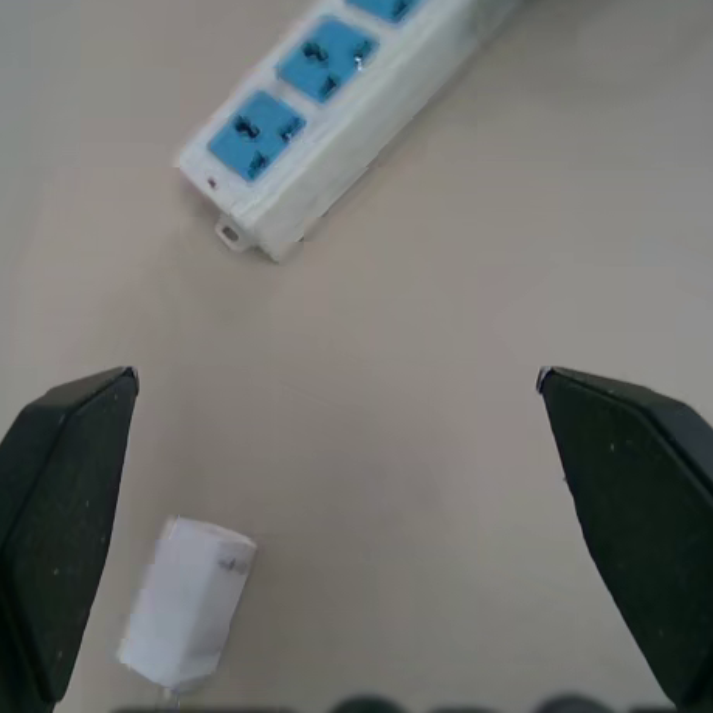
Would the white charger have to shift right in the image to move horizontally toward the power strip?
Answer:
Yes.
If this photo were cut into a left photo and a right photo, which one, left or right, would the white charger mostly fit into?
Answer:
Left.
